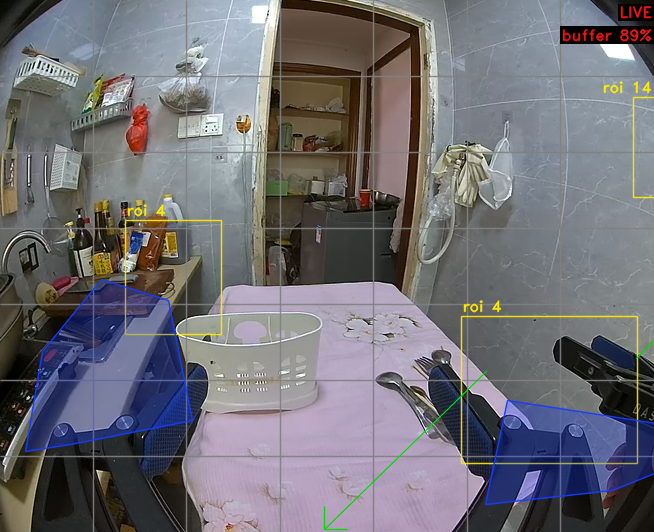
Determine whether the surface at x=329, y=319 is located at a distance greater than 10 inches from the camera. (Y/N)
Y.
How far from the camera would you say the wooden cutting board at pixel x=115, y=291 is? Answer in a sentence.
The wooden cutting board at pixel x=115, y=291 lies at roughly 21.6 inches from the camera.
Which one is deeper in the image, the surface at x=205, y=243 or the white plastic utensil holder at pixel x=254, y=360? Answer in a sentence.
Given the white plastic utensil holder at pixel x=254, y=360 and the surface at x=205, y=243, the farther one from the lens is the surface at x=205, y=243.
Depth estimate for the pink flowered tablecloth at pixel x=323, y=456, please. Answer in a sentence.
Looking through the camera, the pink flowered tablecloth at pixel x=323, y=456 is about 10.1 inches away.
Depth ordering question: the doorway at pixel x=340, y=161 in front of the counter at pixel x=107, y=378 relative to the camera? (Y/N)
N.
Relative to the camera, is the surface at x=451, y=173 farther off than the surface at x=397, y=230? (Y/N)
N.
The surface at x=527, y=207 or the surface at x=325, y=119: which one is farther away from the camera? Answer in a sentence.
Between the surface at x=527, y=207 and the surface at x=325, y=119, the object deeper in the scene is the surface at x=325, y=119.
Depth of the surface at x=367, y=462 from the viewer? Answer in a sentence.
The distance from the camera to the surface at x=367, y=462 is 9.6 inches.
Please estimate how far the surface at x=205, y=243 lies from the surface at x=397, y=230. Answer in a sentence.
The segment joining the surface at x=205, y=243 and the surface at x=397, y=230 has a length of 41.1 inches.
